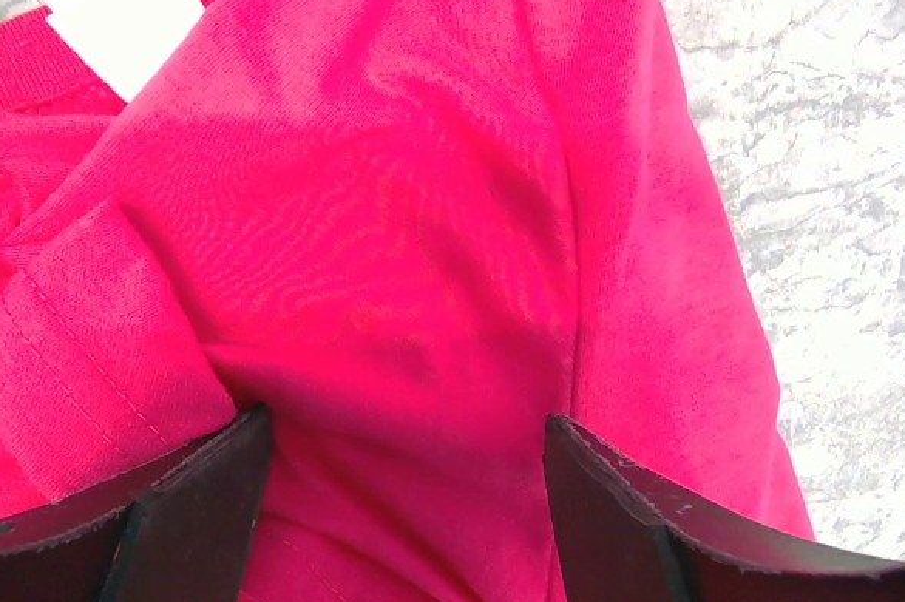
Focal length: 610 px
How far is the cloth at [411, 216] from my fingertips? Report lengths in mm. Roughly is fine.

The gap is 51 mm.

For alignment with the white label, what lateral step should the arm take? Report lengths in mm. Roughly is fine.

Best guess: 64 mm left.

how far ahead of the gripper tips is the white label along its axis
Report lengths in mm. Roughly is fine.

Still 60 mm.

